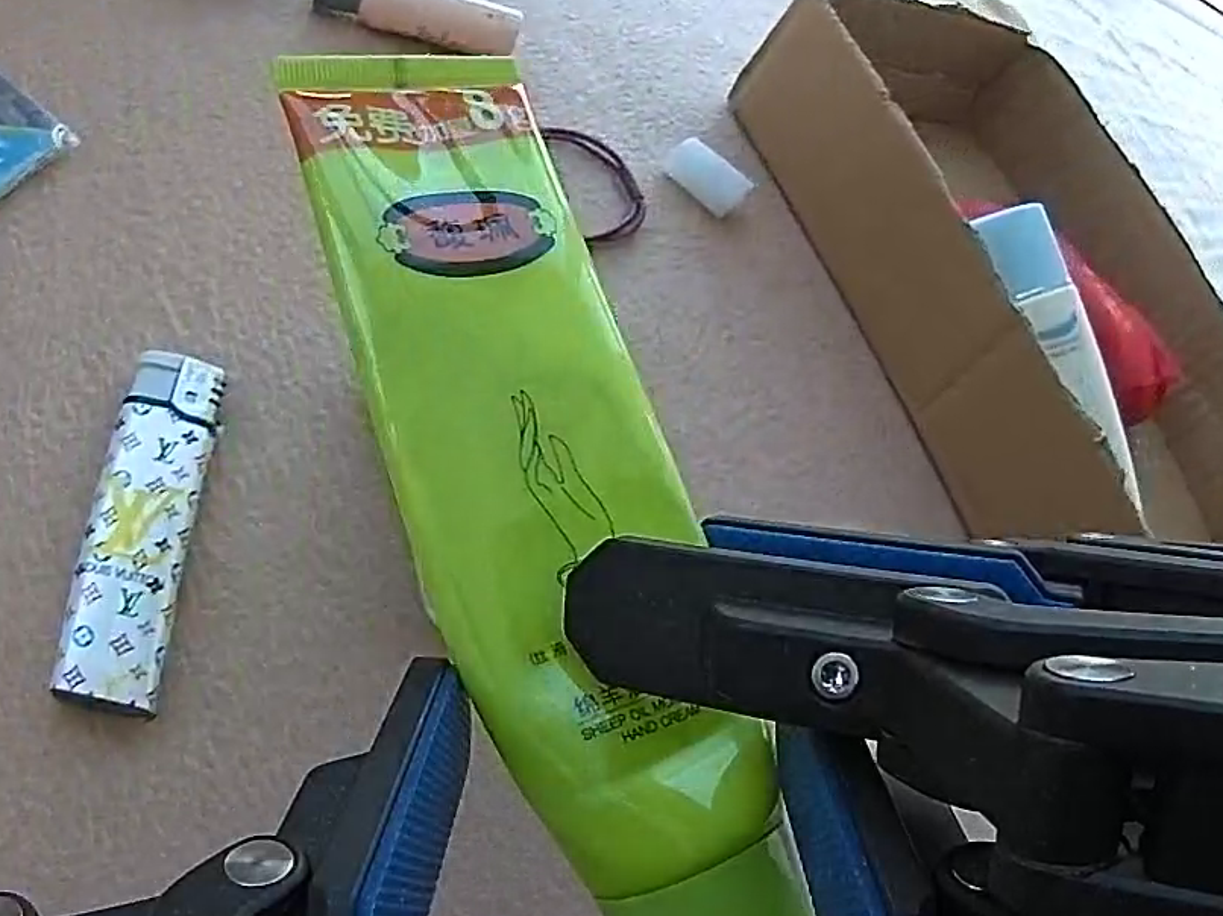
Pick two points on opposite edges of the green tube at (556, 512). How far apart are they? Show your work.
Physical size ≈ 4.0 cm
Edges: (415, 561), (676, 472)
Size in the image = √((676 - 415)² + (561 - 472)²) = 276 px
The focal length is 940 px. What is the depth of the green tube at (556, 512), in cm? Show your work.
Depth = focal length × physical size / size in the image = 940 × 4.0 / 276 = 13.6 cm
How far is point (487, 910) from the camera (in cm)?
18.1
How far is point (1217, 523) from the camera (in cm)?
36.3
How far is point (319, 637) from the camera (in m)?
0.195
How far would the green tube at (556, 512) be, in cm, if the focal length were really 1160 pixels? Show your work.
Depth = focal length × physical size / size in the image = 1160 × 4.0 / 276 = 16.8 cm
